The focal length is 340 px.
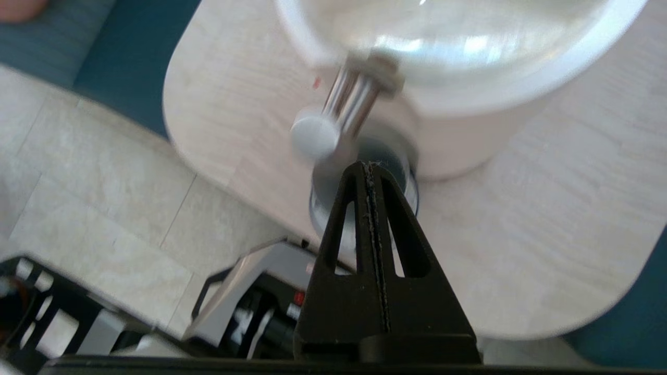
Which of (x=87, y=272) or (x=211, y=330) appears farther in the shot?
(x=87, y=272)

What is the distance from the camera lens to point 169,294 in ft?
4.432

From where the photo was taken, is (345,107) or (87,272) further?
(87,272)

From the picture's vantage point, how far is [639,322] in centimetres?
56.1

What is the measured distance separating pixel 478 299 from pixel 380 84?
29.3 centimetres

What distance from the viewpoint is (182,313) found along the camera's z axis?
1.327 m

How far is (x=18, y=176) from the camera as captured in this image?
166.2cm

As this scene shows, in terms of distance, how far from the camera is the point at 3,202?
1.669m

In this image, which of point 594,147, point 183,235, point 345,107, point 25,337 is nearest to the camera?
point 345,107

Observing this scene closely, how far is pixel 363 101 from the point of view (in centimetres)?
17.7

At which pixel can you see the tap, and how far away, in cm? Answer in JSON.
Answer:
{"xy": [346, 106], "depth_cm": 17.7}

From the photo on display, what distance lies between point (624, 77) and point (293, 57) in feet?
1.255

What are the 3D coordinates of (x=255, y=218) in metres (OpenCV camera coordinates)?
(-0.302, 0.113, 1.276)

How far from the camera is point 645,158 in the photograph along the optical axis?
0.339m

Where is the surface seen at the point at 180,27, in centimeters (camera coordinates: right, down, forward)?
(-40.0, -41.8, 86.1)

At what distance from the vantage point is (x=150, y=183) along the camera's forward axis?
1.432m

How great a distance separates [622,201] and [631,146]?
0.190 ft

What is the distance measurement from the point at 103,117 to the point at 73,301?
1.293 meters
